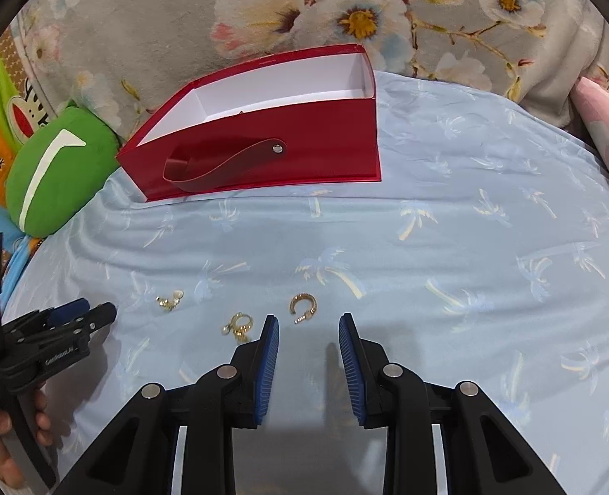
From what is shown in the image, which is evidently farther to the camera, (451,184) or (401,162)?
(401,162)

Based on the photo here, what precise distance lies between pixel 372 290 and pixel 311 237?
6.9 cm

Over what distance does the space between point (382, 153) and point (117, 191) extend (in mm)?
454

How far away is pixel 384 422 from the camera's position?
0.203 ft

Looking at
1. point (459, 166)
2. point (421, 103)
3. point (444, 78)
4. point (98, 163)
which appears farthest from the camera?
point (98, 163)

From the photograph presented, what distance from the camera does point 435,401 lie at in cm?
6.3

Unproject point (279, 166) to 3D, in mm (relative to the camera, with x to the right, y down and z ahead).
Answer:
(-26, -85, 260)

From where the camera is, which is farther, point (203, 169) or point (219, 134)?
point (203, 169)

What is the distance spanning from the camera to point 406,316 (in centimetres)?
14.9

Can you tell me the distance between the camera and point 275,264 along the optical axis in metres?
0.198

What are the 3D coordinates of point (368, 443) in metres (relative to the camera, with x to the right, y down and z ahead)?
(0.033, 0.101, 0.101)

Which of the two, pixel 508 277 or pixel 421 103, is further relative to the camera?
pixel 421 103

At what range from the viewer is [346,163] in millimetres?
246

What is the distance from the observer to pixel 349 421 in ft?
0.367

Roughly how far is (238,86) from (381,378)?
0.499 meters

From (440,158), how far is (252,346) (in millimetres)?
293

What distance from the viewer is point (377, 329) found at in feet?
0.482

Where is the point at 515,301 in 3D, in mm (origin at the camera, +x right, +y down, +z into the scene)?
(151, 36, 135)

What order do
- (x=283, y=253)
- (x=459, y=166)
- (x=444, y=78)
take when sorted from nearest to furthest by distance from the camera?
(x=283, y=253), (x=459, y=166), (x=444, y=78)

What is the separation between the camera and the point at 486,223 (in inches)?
7.46

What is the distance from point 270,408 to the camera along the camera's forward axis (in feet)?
0.405

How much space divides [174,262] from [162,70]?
438 millimetres

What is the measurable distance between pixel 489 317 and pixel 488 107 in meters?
0.392
